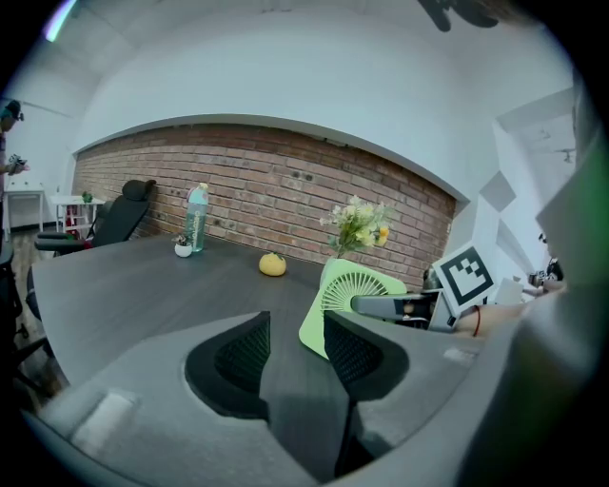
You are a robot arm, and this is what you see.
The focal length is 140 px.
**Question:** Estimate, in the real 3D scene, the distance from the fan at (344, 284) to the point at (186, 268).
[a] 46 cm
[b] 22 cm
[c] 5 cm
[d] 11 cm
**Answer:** a

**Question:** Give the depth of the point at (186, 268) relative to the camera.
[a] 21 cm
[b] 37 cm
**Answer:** b

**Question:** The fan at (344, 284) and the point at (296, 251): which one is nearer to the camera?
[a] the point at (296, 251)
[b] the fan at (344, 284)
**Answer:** b

